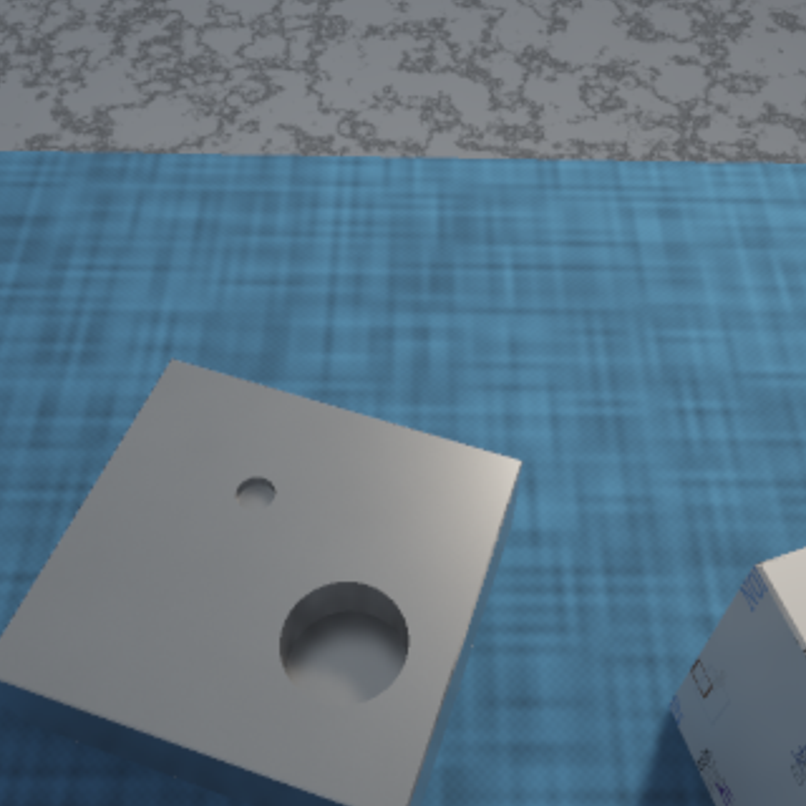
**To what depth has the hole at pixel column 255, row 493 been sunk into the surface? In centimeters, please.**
0.3

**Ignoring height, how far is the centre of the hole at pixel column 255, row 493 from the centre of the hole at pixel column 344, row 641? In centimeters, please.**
4.2

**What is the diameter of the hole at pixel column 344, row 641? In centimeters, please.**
2.7

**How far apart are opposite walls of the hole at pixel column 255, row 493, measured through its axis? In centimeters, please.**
0.9

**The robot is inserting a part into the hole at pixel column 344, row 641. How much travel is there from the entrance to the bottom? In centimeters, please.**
1.6

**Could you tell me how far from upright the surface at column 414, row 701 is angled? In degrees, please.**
90

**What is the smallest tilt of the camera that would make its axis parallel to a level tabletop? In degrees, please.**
55

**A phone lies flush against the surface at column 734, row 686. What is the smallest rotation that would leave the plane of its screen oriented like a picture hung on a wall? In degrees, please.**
0

